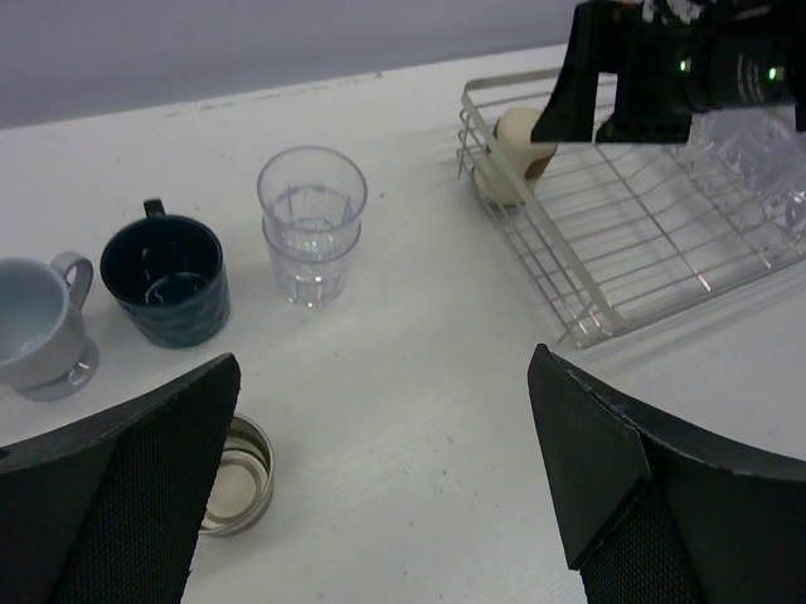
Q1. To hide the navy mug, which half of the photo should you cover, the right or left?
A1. left

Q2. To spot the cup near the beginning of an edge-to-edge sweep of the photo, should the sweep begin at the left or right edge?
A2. left

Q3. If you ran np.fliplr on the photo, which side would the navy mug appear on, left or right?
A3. right

